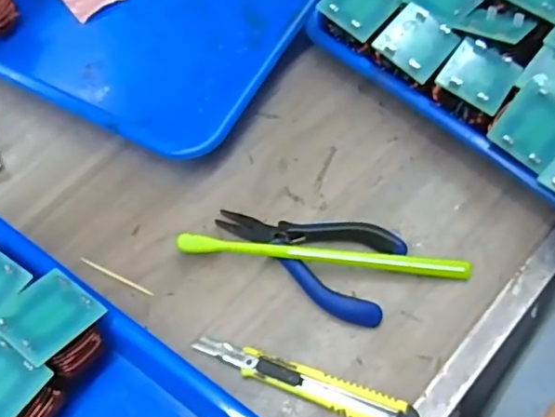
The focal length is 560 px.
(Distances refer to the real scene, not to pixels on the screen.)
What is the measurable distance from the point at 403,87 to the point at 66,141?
256 millimetres

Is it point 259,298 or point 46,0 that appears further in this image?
point 46,0

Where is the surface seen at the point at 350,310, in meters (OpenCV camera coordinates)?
(0.046, 0.065, 0.346)

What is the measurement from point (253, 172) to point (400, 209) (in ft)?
0.35

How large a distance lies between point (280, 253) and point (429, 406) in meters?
0.13

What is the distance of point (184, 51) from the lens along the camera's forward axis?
477 mm

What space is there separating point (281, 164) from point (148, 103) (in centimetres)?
11.7

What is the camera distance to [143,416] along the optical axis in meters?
0.33

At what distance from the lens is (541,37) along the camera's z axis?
0.40 m

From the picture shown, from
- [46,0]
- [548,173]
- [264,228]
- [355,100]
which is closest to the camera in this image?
[548,173]

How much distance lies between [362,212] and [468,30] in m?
0.14

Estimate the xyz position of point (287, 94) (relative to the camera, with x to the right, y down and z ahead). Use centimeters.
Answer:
(0.9, -8.7, 44.3)

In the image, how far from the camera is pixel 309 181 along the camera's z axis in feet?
1.32

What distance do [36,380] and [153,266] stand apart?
0.10 metres

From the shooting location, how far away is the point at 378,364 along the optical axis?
335mm

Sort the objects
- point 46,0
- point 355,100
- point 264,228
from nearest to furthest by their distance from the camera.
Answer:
point 264,228
point 355,100
point 46,0

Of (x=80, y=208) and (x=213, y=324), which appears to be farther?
(x=80, y=208)

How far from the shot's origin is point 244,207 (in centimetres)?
39.4

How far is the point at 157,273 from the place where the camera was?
37.9cm

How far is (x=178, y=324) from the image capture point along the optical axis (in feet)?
1.19

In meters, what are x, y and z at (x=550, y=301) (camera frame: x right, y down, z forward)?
(0.207, 0.070, 0.406)

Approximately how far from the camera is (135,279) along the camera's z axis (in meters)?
0.38

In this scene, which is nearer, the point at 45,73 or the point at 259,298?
the point at 259,298
